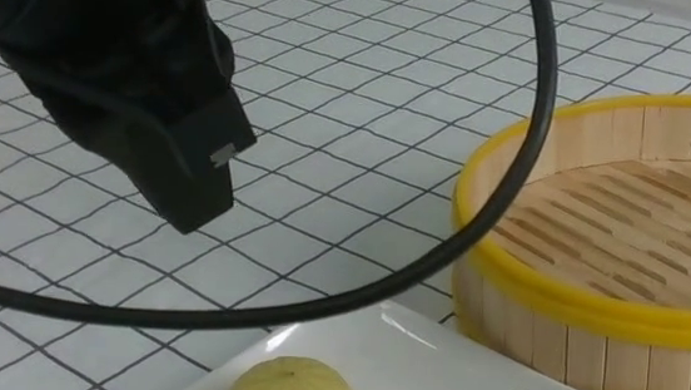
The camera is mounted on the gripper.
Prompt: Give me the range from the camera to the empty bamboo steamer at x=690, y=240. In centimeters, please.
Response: roughly 56.2 centimeters

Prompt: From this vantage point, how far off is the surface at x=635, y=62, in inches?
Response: roughly 33.3 inches

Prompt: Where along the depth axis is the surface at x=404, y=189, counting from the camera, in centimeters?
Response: roughly 69.5 centimeters

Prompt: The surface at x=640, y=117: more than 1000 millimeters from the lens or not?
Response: no

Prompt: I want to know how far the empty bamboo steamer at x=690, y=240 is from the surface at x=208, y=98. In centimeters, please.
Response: roughly 32.0 centimeters

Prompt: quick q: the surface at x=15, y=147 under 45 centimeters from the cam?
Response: no

